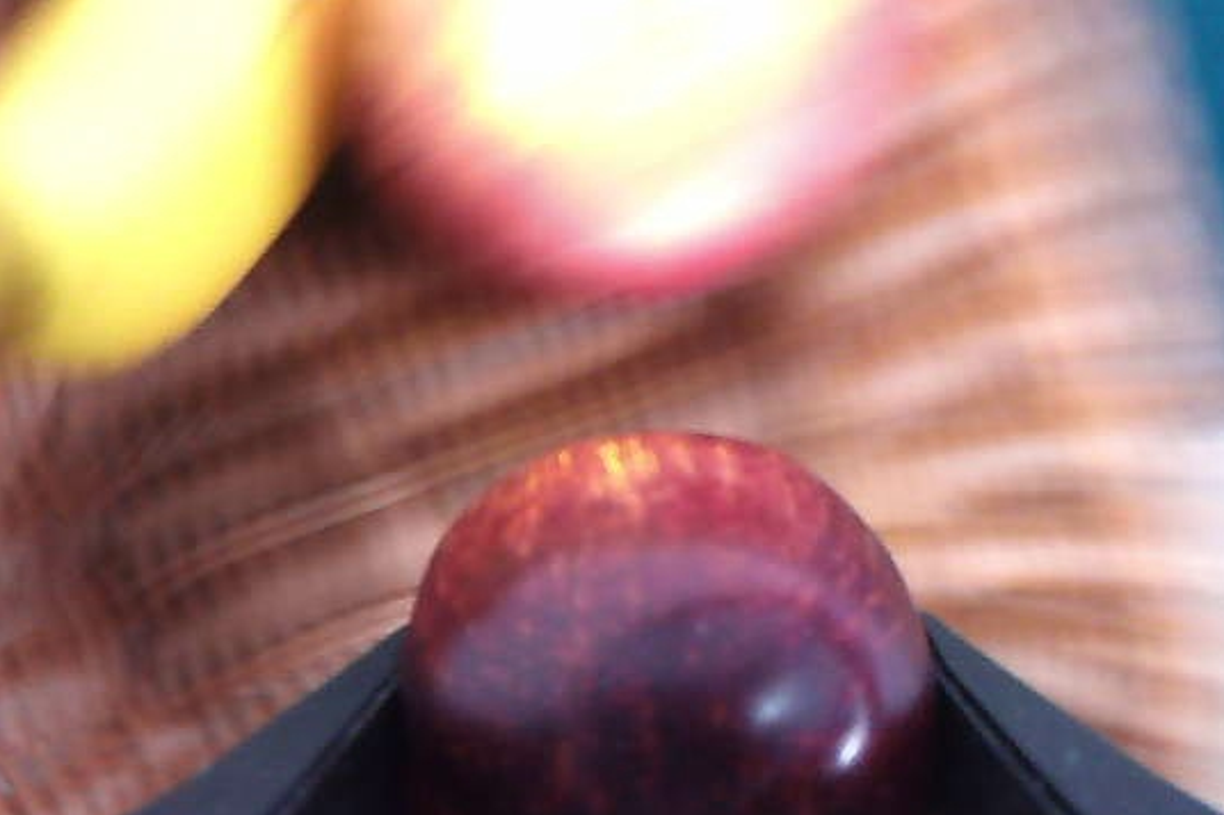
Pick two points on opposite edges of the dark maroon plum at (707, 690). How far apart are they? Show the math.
True span: about 5.1 cm
Opposite edges: (405, 690), (932, 690)
Apparent span = 932 - 405 = 527 px
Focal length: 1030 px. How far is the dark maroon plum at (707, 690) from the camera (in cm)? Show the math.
Depth = focal length * true span / apparent span = 1030 * 5.1 / 527 = 10.0 cm
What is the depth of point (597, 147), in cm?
13.0
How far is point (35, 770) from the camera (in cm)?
15.1
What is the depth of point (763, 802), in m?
0.090
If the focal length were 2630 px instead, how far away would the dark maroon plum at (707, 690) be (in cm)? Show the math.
Depth = focal length * true span / apparent span = 2630 * 5.1 / 527 = 25.5 cm
